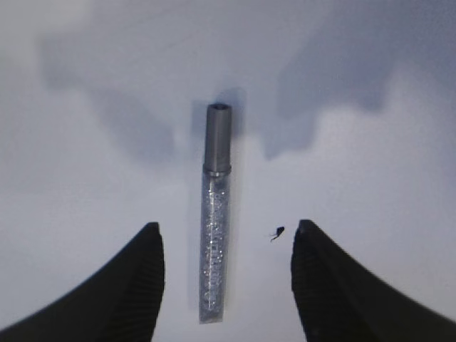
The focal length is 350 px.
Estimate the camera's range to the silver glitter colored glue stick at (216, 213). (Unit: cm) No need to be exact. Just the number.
17
